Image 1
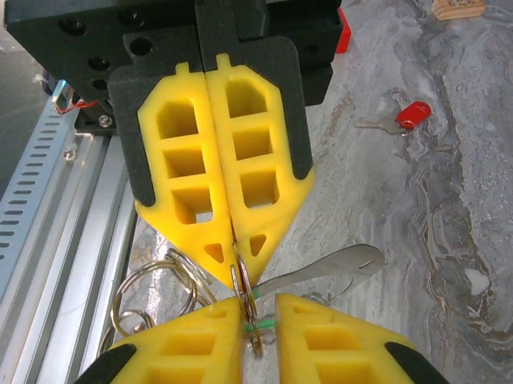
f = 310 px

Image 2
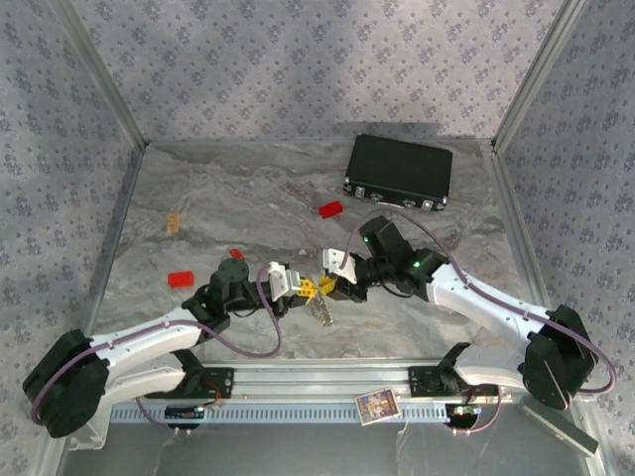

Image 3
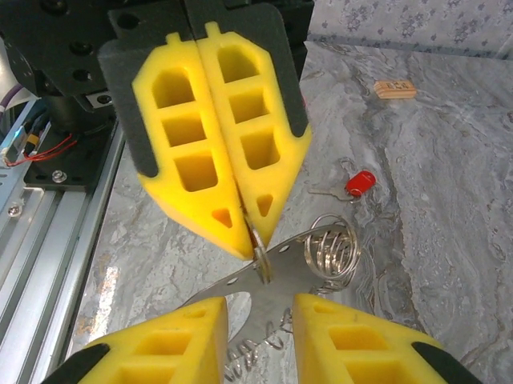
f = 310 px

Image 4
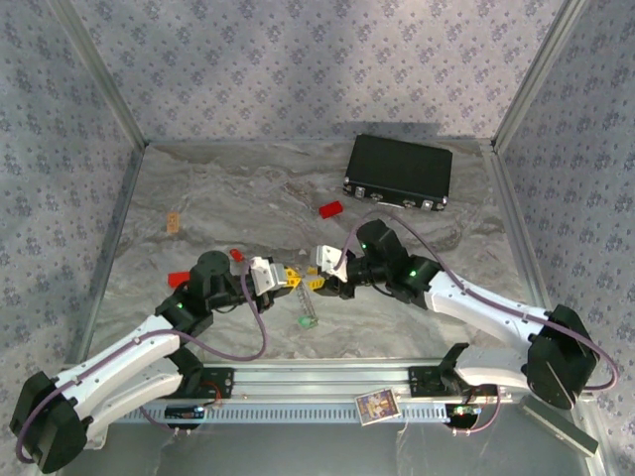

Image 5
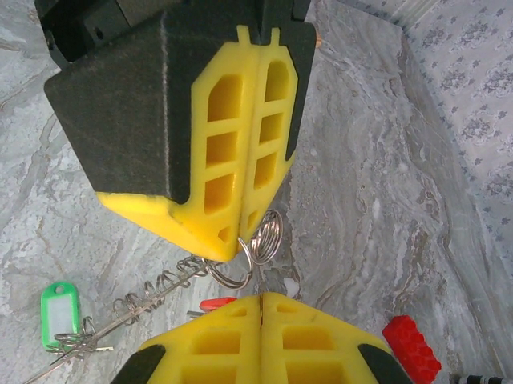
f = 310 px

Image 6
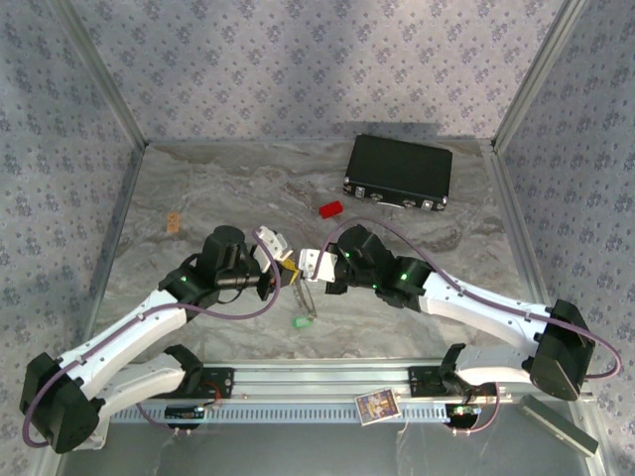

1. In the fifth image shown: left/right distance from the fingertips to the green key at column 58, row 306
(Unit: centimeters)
14.6 centimeters left
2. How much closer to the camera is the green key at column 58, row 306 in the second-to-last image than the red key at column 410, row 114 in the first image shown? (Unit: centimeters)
11.2 centimeters
